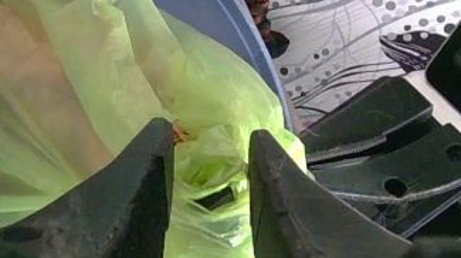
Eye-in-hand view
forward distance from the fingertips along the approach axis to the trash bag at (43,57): 6.6cm
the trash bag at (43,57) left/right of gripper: left
